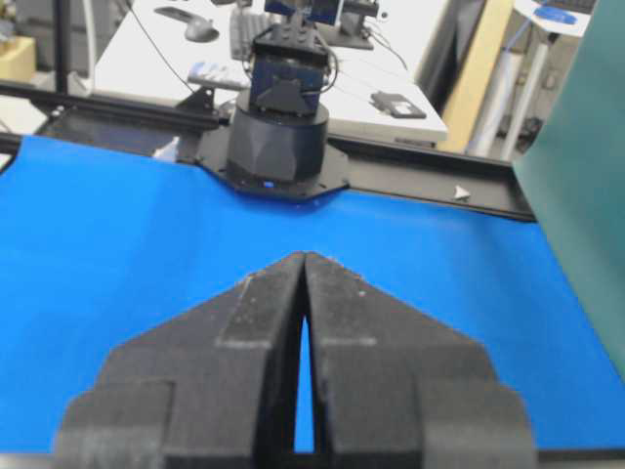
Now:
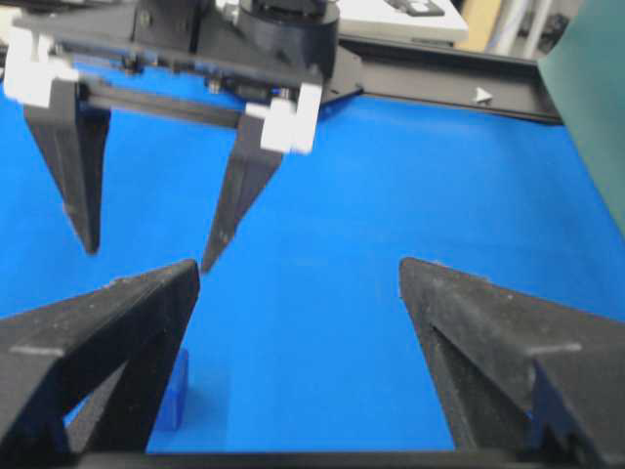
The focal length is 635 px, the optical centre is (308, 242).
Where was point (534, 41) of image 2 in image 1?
[512, 142]
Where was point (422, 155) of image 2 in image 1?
[404, 248]
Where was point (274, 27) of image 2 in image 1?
[268, 126]
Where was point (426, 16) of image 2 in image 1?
[409, 118]
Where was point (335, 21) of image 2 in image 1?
[325, 121]
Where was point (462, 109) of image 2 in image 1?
[442, 206]
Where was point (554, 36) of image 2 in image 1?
[530, 138]
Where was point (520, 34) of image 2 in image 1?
[499, 135]
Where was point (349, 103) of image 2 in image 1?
[335, 196]
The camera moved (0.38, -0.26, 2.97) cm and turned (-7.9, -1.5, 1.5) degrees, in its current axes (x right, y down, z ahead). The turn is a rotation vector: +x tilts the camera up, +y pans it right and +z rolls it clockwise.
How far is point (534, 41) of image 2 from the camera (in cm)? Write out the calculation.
Match in image 1: (512, 142)
Lens distortion: small
With the camera's turn undone = (512, 142) rotated by (7.9, 1.5, -1.5) degrees = (534, 42)
Disparity in y = 42 − 41 = 1 px, too small to triangulate
Depth by eye ≈ 201.0 cm
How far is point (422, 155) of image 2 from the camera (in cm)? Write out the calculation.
Match in image 1: (404, 248)
Lens distortion: small
With the camera's turn undone = (404, 248) rotated by (7.9, 1.5, -1.5) degrees = (421, 157)
Disparity in y = 157 − 155 = 2 px, too small to triangulate
Depth by eye ≈ 69.7 cm
